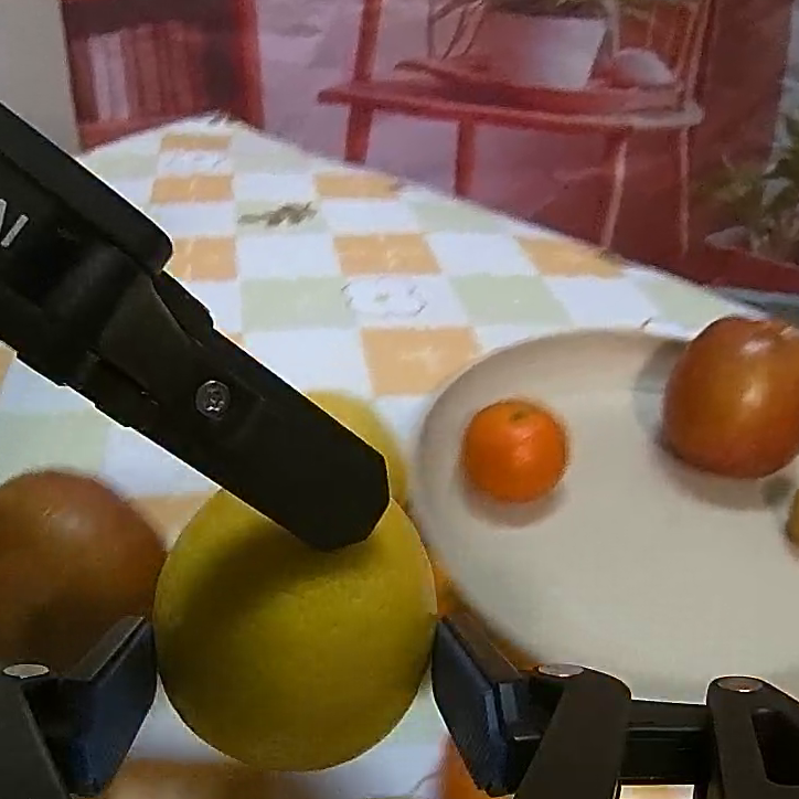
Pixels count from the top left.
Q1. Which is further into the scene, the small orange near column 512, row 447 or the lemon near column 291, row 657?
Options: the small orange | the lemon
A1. the small orange

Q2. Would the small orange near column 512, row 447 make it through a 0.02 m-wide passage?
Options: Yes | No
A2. No

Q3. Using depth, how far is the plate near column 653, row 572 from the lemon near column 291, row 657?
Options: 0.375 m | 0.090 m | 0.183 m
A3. 0.183 m

